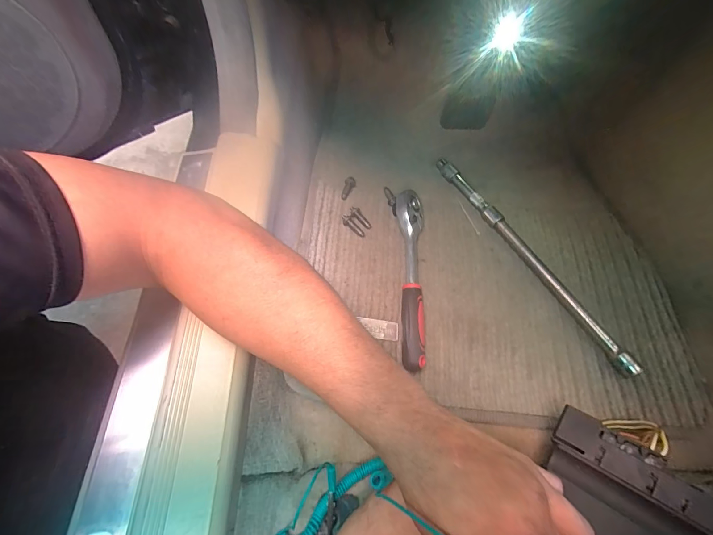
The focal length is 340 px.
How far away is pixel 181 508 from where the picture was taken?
24.1 cm

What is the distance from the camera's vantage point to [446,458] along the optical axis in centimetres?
21.7

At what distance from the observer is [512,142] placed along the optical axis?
584mm

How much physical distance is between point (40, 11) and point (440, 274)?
44.1 centimetres

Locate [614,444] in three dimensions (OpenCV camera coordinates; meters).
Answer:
(0.224, 0.154, 0.301)

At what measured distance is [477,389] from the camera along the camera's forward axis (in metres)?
0.391

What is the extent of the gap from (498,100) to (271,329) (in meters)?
0.550

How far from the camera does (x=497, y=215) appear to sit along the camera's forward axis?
486 millimetres

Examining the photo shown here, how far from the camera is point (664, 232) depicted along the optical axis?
456 mm

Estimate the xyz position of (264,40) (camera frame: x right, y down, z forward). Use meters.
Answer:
(-0.104, -0.255, 0.387)

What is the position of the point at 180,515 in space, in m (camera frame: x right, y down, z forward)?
(-0.122, 0.172, 0.239)

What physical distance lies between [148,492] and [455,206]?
1.558 feet

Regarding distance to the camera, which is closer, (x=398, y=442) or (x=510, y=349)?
(x=398, y=442)

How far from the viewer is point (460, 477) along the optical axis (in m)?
0.207

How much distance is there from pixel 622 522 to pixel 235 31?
56.3 cm

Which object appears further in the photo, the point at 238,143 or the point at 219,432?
the point at 238,143

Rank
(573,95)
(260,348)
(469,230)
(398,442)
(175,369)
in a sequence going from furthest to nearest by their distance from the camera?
(573,95), (469,230), (175,369), (260,348), (398,442)

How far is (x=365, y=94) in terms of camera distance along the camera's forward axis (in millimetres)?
597

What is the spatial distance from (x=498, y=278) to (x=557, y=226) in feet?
0.457

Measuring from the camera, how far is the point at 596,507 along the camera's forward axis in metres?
0.293

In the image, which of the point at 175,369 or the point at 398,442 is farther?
the point at 175,369

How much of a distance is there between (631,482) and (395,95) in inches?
23.49

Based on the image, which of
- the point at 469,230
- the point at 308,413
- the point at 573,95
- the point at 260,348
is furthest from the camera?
the point at 573,95
